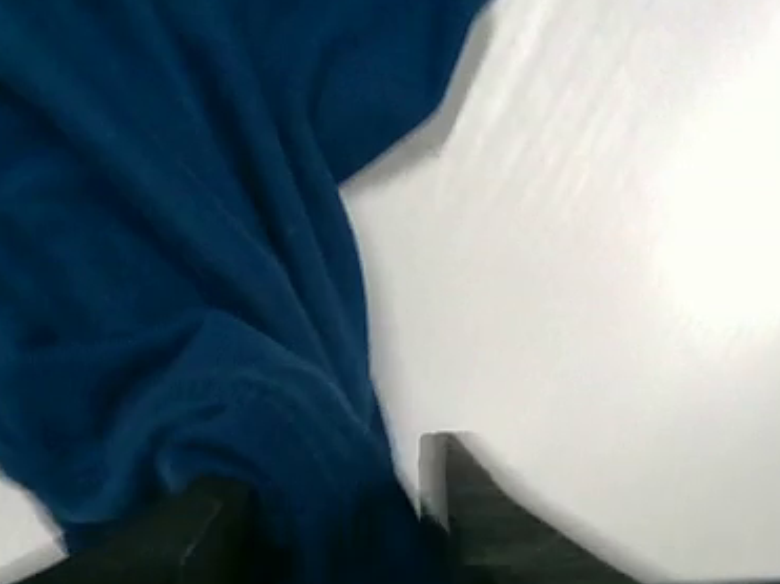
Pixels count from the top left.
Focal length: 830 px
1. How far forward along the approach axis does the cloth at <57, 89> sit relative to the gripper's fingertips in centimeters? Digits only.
8.6
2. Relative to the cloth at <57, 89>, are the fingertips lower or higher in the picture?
lower
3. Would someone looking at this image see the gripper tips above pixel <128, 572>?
yes
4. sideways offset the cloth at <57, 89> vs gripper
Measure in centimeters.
6.8 left
